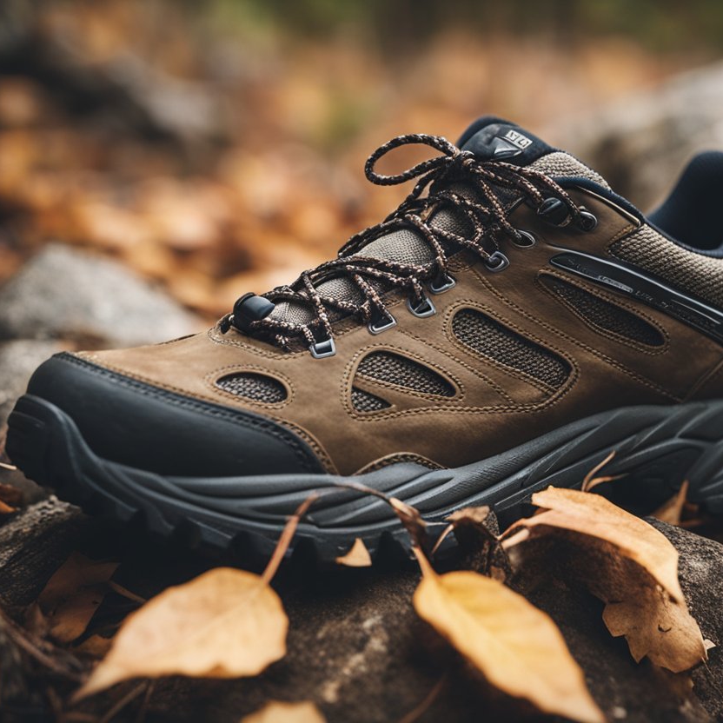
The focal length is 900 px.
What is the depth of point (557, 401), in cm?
34.0
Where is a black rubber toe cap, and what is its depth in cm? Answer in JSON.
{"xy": [167, 425], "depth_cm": 29.0}
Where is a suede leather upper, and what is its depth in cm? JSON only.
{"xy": [426, 426], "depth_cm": 32.1}
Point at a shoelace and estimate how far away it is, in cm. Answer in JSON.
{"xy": [414, 219], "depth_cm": 34.0}
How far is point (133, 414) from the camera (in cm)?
28.7
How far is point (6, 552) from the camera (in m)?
0.307
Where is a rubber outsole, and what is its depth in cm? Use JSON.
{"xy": [439, 493], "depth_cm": 31.7}
